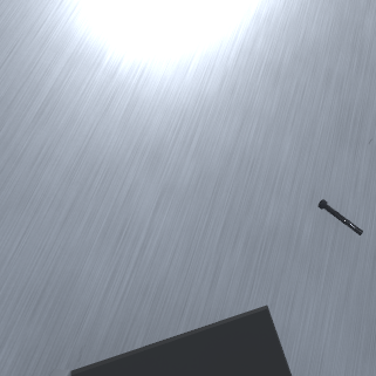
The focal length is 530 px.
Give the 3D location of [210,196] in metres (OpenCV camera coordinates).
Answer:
(0.010, 0.004, 0.238)

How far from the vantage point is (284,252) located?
9.44 inches

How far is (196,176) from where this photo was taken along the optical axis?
23.9 cm

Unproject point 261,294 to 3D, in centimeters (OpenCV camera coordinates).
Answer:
(3.2, 4.6, 22.9)

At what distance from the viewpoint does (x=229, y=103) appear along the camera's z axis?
0.854 ft

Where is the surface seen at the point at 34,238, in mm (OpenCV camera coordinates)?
(-59, 19, 206)

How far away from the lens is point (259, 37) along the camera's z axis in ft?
0.930

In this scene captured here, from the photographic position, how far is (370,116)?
0.290 m

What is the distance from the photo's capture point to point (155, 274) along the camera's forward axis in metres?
0.217

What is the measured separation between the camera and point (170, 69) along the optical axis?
0.840ft

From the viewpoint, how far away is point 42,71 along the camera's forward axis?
23.3 centimetres

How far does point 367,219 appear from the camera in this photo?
0.861 feet
